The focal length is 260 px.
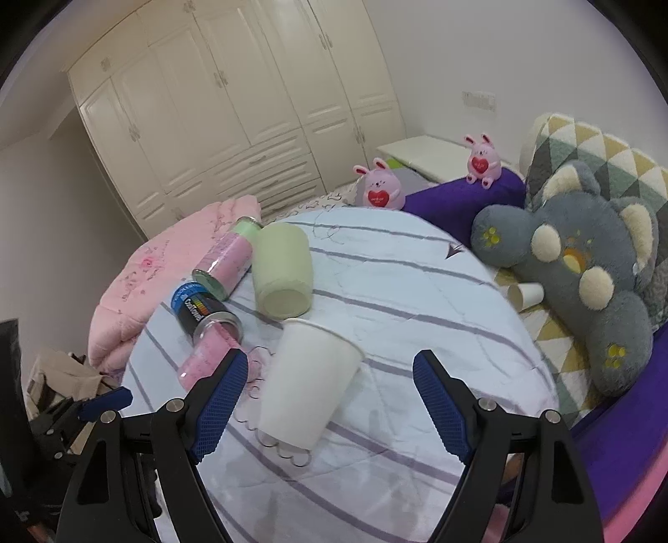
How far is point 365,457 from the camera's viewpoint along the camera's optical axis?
6.37 inches

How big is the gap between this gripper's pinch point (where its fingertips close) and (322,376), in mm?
51

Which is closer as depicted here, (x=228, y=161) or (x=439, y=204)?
(x=439, y=204)

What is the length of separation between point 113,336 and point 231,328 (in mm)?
933

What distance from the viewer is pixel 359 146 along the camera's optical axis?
1.81 m

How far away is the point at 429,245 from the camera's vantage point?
308 millimetres

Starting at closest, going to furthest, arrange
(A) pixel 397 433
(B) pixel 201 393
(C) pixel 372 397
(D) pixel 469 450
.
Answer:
(D) pixel 469 450
(B) pixel 201 393
(A) pixel 397 433
(C) pixel 372 397

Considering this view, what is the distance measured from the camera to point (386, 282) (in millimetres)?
288

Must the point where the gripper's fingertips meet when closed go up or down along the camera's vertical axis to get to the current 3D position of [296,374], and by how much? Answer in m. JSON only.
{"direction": "down", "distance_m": 0.025}

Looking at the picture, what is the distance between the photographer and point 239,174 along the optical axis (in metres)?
1.76

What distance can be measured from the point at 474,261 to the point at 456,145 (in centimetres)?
139.3

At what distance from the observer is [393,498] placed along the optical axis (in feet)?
0.43

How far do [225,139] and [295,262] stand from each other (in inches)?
71.26

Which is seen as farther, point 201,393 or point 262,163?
point 262,163

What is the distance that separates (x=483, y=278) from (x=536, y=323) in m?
0.43

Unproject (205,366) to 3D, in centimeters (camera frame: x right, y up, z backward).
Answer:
(-11.5, -7.4, -21.2)

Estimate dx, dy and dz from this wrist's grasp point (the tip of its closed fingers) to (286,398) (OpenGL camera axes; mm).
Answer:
(-31, -42, -38)

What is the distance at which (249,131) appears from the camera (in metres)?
1.57

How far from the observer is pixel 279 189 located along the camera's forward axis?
1.90m

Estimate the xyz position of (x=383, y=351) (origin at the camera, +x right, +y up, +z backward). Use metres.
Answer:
(0.050, -0.059, -0.227)

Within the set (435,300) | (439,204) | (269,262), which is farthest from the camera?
(439,204)

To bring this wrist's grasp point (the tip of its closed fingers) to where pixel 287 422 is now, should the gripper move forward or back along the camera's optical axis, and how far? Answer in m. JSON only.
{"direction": "forward", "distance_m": 0.033}

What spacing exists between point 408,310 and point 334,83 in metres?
1.93

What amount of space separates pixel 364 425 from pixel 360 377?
0.147 feet

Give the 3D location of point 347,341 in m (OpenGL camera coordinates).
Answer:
(0.013, -0.039, -0.182)

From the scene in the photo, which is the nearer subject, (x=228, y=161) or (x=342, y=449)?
(x=342, y=449)

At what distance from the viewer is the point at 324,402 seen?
17.2cm
